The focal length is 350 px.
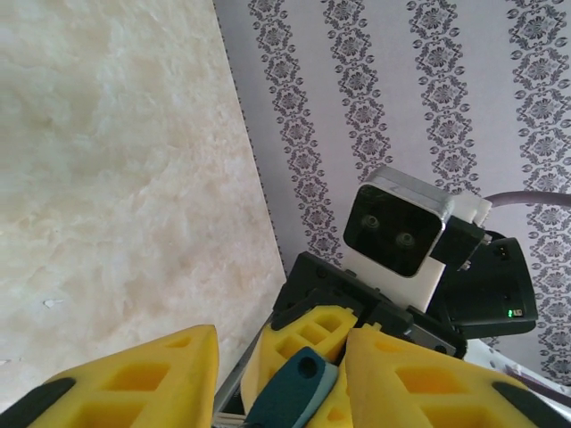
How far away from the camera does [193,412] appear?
71 mm

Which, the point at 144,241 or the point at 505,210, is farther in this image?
the point at 505,210

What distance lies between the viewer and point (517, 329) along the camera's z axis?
238mm

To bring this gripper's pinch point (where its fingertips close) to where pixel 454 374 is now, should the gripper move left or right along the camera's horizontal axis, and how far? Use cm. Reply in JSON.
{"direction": "right", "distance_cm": 3.3}

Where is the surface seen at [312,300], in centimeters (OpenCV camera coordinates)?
(1.6, 4.1, 17.5)

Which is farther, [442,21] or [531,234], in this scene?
[531,234]

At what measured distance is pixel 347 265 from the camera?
211 millimetres

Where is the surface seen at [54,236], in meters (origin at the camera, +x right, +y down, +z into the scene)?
(-0.190, 0.017, 0.294)

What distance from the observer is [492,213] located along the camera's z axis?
24.24 inches

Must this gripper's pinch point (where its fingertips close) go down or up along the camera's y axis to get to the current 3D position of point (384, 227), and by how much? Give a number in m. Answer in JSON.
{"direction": "up", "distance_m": 0.029}

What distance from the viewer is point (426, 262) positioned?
0.179 metres

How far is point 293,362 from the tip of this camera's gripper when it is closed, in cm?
2.9

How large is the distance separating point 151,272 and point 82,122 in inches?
6.60

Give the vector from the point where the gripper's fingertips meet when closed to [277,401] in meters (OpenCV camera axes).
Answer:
(-0.002, 0.026, 0.021)

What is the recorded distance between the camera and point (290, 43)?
646 millimetres

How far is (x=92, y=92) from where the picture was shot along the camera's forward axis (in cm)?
35.0

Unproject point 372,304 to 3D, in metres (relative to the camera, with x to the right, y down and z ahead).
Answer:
(0.048, 0.046, 0.183)

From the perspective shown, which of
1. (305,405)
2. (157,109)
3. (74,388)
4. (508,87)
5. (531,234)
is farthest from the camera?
(531,234)

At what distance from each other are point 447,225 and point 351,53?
1.785 feet

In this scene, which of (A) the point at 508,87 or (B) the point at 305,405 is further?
(A) the point at 508,87

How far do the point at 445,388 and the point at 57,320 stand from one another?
30.9cm

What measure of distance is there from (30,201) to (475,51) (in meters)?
0.631

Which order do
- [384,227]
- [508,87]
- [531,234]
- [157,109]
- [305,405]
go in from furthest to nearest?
[531,234] → [508,87] → [157,109] → [384,227] → [305,405]

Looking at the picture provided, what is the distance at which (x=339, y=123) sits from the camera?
659mm

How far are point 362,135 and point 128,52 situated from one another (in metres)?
0.414

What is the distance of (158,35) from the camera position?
1.501 ft

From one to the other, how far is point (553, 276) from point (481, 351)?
1.369 feet
